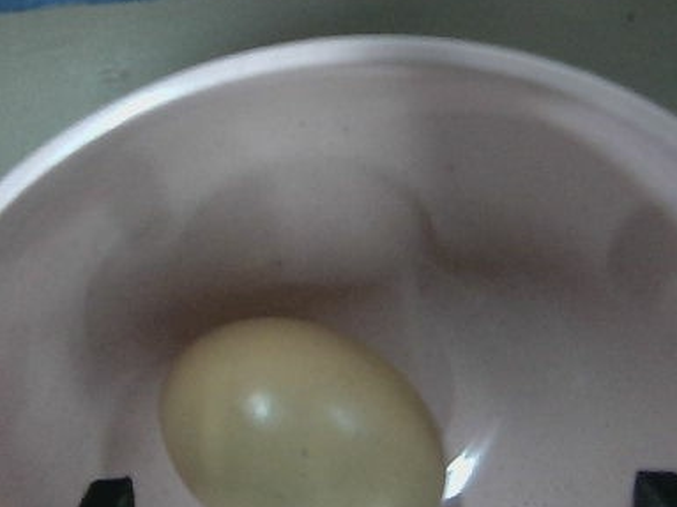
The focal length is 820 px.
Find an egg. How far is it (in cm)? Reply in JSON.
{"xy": [296, 431], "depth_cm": 15.0}
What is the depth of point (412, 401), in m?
0.16
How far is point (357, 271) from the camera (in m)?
0.17
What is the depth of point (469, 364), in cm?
17.7
